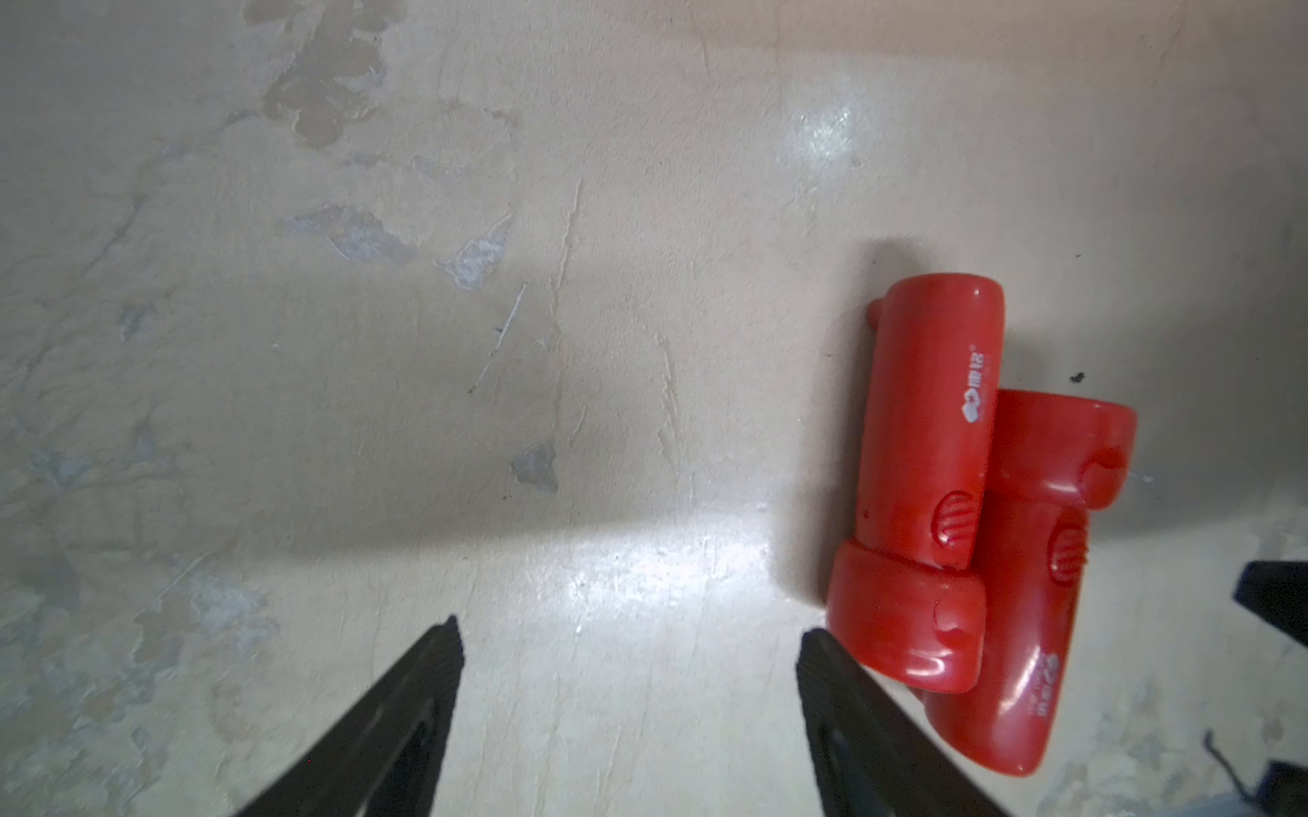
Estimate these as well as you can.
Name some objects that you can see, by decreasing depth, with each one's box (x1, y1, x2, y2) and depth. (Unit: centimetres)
red flashlight: [922, 389, 1137, 776]; 14.3 cm
red flashlight: [828, 274, 1004, 692]; 13.9 cm

